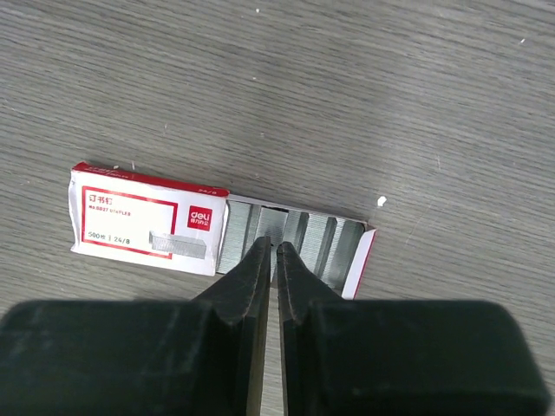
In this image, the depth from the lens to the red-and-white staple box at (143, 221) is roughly 14.9 centimeters.
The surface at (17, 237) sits 16.7 centimeters from the camera.
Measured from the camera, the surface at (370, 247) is 15.2 centimeters away.
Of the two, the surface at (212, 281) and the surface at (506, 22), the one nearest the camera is the surface at (506, 22).
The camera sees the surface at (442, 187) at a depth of 15.2 centimeters.
